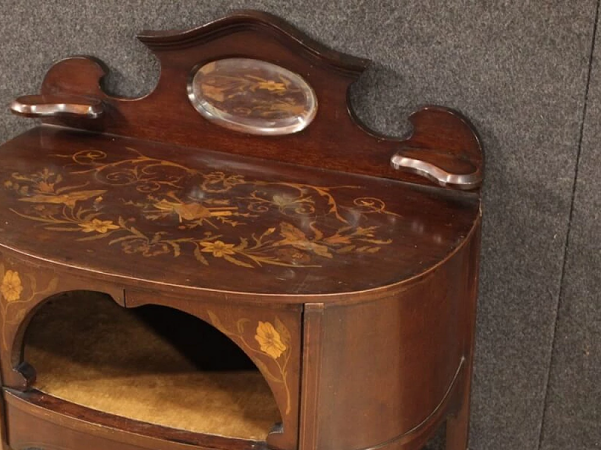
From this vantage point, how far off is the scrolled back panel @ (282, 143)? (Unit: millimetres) Around 2445 millimetres.
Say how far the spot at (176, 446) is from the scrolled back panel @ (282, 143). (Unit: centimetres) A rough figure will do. Close to 47 centimetres.
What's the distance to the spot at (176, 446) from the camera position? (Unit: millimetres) Its depth is about 2284 millimetres.
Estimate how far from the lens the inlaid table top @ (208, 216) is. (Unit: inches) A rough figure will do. Around 90 inches.
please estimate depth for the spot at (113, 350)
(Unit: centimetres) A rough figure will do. Around 246 centimetres.
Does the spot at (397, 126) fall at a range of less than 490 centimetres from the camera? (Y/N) Y
